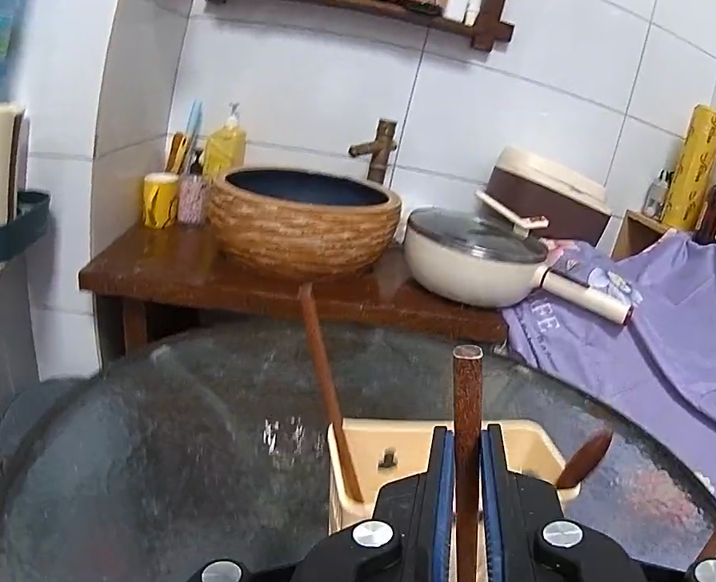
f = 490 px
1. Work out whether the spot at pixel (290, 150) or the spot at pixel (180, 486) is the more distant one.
spot at pixel (290, 150)
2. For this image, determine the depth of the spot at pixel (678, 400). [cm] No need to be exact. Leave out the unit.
73
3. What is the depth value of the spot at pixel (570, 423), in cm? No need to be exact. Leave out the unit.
59
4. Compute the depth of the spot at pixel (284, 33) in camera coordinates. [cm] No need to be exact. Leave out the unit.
107
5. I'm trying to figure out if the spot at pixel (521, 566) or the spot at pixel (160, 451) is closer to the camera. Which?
spot at pixel (521, 566)
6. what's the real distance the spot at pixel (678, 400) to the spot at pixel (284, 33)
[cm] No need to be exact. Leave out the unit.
118
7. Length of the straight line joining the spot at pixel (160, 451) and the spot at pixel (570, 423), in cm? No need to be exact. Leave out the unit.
50
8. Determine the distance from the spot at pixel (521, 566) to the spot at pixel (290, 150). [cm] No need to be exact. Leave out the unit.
120
